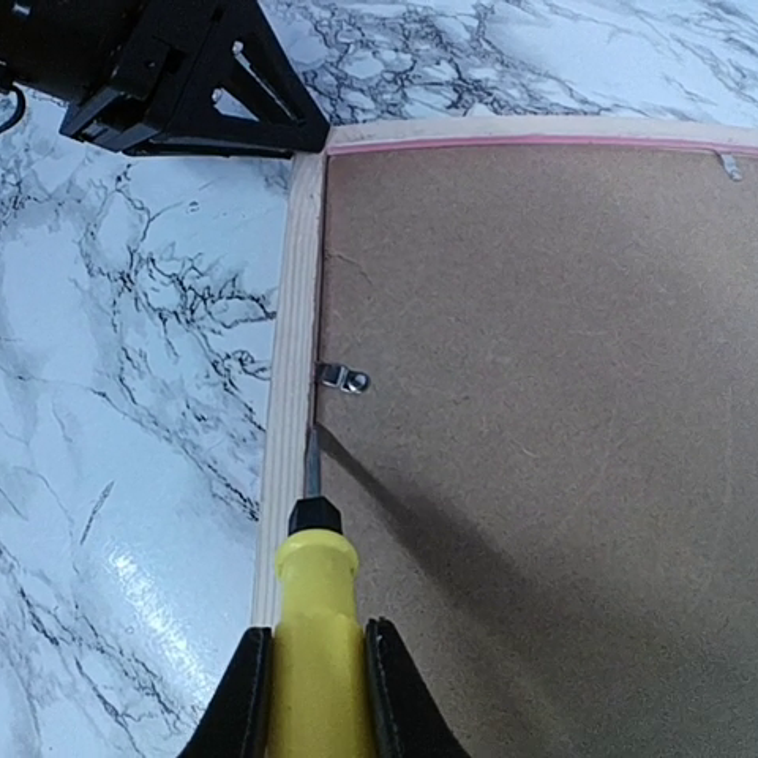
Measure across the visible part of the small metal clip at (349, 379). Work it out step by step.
Real size ≈ 1.8 cm
Opposite edges: (318, 371), (368, 385)
Apparent size = √((368 - 318)² + (385 - 371)²) = 52 px
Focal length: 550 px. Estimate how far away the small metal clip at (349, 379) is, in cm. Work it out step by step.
Depth = focal length × real size / apparent size = 550 × 1.8 / 52 = 19.0 cm
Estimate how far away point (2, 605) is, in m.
0.19
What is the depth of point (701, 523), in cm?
14.0
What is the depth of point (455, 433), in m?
0.17
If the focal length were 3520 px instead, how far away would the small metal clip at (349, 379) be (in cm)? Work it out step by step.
Depth = focal length × real size / apparent size = 3520 × 1.8 / 52 = 121.8 cm
